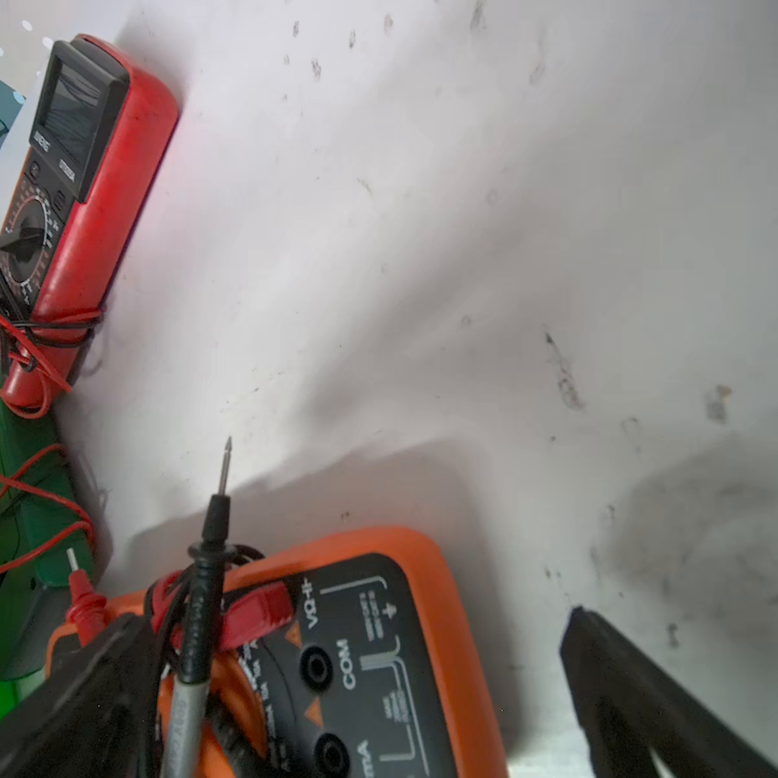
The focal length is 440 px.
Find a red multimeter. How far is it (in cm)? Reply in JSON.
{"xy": [107, 111], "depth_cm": 20.8}
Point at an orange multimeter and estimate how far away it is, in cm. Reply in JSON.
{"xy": [358, 692], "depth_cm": 11.1}
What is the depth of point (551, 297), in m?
0.122
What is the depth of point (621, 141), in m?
0.115
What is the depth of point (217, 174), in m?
0.207
